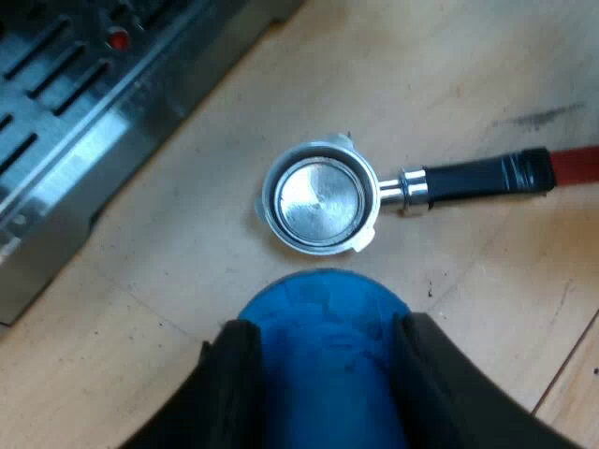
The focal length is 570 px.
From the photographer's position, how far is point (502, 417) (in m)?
0.078

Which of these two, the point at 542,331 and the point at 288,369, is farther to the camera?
the point at 542,331

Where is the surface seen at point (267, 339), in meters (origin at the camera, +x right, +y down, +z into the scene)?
(-0.008, 0.021, 0.120)

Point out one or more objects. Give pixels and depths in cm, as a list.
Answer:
- metal holder [320, 198]: 30.8 cm
- blue tamper [323, 351]: 11.0 cm
- wooden table [187, 253]: 31.9 cm

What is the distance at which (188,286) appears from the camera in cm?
31.4

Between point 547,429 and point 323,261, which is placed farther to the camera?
point 323,261

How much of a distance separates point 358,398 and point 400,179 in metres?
0.235

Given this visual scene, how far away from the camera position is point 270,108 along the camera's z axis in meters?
0.345

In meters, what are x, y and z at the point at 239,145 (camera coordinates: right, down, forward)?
(-0.040, -0.055, 0.337)

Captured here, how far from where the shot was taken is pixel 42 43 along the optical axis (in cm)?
28.3

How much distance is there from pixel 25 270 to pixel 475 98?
0.274 m

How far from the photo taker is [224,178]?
332 mm

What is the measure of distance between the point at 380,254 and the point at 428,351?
23.0 cm

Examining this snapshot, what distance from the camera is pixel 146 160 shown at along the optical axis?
0.329m

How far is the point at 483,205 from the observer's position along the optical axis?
13.36 inches

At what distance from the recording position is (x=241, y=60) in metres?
0.351

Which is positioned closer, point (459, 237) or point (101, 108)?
point (101, 108)

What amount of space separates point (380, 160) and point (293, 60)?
8.4 cm
